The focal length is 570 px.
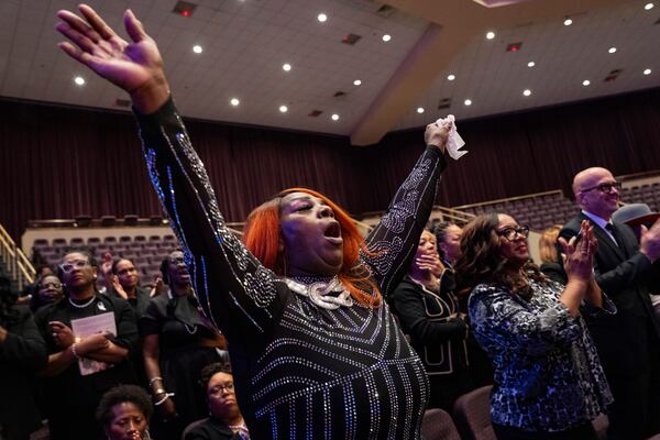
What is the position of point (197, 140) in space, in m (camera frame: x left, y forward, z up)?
(2.81, 12.03, 1.69)

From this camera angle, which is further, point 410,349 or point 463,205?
point 463,205

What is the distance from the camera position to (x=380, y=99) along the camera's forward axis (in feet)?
38.8

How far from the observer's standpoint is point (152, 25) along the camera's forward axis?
8180 millimetres

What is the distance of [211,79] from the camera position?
10.2m

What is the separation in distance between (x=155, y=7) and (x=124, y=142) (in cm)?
424

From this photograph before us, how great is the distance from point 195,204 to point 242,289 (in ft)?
0.51

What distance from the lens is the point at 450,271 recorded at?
2.95 meters

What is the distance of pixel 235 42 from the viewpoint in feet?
29.8

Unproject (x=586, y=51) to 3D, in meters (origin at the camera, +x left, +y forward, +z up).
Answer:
(-5.12, 11.30, 3.37)

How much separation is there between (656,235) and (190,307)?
2.17m

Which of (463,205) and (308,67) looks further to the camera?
(463,205)

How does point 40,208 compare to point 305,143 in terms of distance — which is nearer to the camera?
point 40,208

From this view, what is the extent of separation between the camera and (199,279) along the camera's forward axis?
890 mm

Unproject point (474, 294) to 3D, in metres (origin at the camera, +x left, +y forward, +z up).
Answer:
(-0.49, 1.93, -0.25)

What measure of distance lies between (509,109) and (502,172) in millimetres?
1571

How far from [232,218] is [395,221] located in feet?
37.4

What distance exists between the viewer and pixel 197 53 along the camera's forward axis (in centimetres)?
916

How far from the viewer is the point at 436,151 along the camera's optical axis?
149 cm

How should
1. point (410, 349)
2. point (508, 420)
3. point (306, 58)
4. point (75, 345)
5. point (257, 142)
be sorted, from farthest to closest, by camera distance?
point (257, 142) → point (306, 58) → point (75, 345) → point (508, 420) → point (410, 349)

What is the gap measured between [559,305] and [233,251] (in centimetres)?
118

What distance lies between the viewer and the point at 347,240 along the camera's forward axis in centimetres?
128

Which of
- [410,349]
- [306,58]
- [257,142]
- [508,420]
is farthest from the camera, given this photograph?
[257,142]
